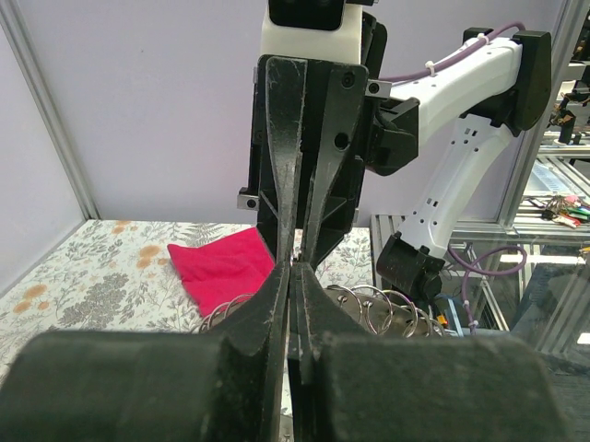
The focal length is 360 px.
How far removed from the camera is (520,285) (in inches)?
25.36

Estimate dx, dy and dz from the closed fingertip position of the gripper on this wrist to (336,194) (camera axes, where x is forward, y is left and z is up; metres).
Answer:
(0.068, -0.027, 0.037)

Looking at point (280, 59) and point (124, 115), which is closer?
point (280, 59)

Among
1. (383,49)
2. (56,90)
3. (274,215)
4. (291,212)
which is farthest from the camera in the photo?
(56,90)

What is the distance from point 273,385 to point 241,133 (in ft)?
2.567

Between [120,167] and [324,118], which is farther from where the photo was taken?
[120,167]

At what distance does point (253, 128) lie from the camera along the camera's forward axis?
211mm

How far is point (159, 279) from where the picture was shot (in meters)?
0.702

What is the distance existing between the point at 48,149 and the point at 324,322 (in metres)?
0.960

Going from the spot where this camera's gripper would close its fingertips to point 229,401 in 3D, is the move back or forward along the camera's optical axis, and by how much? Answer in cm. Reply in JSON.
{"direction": "back", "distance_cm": 11.2}

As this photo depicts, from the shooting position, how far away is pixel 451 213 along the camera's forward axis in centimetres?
48.6

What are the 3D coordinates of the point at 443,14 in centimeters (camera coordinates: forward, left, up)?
(62.8, -26.0, 37.5)

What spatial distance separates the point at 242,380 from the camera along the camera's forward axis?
0.142 ft

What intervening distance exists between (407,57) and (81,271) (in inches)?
30.62

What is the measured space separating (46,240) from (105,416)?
3.205 ft

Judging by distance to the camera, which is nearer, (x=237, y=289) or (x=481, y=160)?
(x=481, y=160)

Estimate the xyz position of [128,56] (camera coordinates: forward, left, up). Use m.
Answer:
(0.732, 0.348, 0.350)

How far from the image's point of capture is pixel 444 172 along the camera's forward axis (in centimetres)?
48.9

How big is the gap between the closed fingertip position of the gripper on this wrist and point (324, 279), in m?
0.544

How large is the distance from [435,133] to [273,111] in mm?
653

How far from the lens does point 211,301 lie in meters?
0.622

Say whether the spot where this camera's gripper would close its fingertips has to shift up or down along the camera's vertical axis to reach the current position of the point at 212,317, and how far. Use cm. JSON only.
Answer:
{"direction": "down", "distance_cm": 13.0}

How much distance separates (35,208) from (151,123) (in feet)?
1.052

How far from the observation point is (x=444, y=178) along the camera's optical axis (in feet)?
1.600

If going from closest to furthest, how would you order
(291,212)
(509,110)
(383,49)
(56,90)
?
(291,212), (383,49), (509,110), (56,90)

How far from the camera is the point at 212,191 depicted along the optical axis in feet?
2.884

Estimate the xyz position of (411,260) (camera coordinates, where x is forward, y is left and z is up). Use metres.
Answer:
(0.501, -0.160, -0.048)
